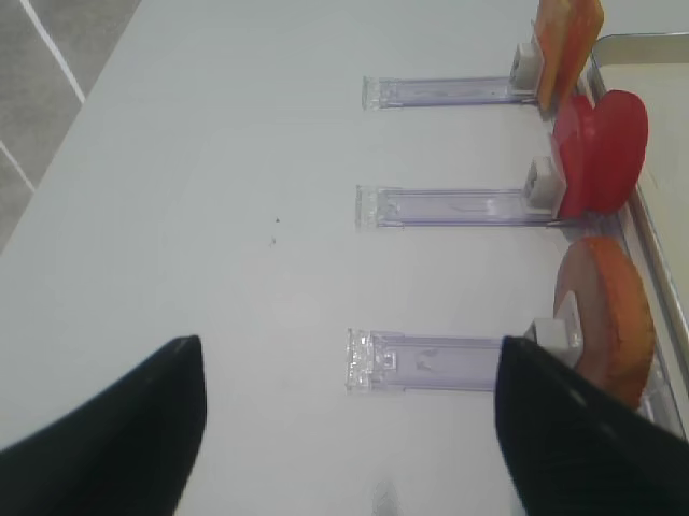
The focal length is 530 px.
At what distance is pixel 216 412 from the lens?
12.85 inches

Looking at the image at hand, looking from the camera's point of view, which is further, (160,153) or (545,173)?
(160,153)

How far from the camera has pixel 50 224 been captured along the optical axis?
436 mm

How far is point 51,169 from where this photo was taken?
480mm

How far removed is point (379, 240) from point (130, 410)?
31.6cm

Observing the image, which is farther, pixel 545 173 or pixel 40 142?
pixel 40 142

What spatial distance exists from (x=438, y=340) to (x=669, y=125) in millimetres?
268

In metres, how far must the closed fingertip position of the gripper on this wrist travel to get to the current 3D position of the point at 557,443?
0.048

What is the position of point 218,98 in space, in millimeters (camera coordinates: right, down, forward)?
(-125, -132, 517)

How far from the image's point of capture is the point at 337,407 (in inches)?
12.65

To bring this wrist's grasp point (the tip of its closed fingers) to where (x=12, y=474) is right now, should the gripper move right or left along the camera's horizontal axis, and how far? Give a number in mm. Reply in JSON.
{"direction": "left", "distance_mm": 43}

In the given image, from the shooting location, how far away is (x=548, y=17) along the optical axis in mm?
428

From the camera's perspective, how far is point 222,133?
1.587 ft

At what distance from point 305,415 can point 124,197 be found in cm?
24.9

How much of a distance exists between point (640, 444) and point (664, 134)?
42.1 centimetres

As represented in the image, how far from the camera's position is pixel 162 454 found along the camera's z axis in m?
0.096

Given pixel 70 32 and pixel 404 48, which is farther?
pixel 70 32

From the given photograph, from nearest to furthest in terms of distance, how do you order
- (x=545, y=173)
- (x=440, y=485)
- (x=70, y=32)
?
(x=440, y=485)
(x=545, y=173)
(x=70, y=32)

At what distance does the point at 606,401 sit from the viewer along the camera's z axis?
8.7 cm

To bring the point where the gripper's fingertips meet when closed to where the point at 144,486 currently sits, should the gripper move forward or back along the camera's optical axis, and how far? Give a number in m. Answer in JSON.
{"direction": "back", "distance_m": 0.032}

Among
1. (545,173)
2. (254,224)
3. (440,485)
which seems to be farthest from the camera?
(254,224)

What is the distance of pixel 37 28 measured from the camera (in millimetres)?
641

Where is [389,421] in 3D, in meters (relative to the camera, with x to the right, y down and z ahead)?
(0.026, 0.112, 0.314)

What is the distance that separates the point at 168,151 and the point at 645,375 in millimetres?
403

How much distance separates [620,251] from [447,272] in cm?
12.9

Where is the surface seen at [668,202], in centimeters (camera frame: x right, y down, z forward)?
(23.2, -2.3, 38.4)

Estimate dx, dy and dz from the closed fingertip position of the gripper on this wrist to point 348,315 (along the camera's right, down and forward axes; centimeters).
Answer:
(0.1, 2.8, 23.7)
